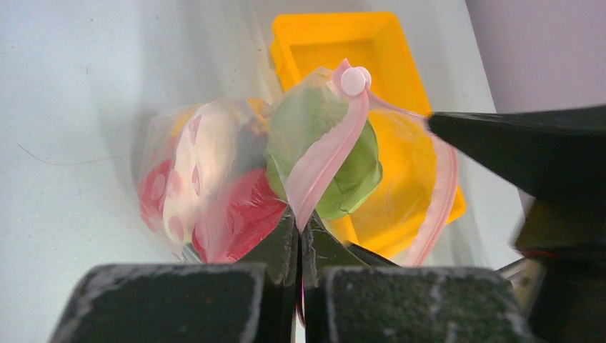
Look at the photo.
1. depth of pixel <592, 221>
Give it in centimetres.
14 cm
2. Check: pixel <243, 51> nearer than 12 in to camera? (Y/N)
N
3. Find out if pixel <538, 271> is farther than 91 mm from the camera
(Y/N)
Y
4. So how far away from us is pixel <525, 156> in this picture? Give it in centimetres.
16 cm
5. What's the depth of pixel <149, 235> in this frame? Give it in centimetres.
36 cm
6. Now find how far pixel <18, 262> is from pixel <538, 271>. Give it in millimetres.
432 mm
